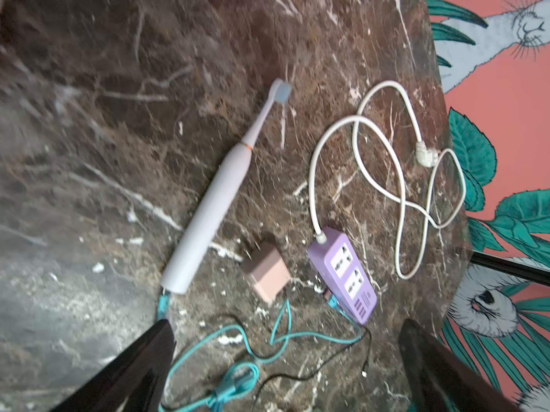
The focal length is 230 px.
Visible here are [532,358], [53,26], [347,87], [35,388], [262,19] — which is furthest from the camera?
[532,358]

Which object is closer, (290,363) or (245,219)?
(245,219)

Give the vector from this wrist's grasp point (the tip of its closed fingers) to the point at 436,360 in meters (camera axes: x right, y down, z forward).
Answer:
(0.047, -0.002, -0.024)

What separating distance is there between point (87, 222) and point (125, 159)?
0.05 metres

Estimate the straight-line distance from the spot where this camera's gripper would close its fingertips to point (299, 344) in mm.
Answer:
273

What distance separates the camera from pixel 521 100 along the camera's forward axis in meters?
0.42

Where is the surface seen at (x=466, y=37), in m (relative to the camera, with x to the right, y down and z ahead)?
(0.356, -0.294, 0.407)

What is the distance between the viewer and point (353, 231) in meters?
0.36

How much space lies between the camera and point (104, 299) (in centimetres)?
19.2

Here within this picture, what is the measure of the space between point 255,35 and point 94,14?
128mm

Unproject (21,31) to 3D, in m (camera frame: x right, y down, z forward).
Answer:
(-0.155, -0.100, 0.145)

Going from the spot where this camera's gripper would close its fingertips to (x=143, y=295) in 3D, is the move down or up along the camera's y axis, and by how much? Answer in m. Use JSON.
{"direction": "down", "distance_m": 0.025}

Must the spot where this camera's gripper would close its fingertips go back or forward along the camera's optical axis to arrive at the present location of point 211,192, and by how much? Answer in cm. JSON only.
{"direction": "forward", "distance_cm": 11.3}

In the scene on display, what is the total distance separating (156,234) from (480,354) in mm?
901

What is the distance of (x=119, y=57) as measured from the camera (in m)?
0.17

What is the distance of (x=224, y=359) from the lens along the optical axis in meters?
0.27

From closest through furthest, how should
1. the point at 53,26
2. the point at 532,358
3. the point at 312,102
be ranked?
the point at 53,26
the point at 312,102
the point at 532,358

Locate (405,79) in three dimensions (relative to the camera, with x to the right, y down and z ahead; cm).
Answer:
(22.4, -20.3, 38.0)

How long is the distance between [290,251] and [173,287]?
14.2cm

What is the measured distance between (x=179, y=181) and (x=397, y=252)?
0.41m

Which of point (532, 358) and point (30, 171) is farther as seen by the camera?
point (532, 358)

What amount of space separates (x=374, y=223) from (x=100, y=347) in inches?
14.83

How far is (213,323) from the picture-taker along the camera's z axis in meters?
0.25

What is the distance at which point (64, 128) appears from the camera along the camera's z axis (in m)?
0.16

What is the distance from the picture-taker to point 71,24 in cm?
15.6

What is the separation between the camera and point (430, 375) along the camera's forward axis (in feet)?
0.25

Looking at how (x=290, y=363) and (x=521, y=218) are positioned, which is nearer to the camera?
(x=290, y=363)
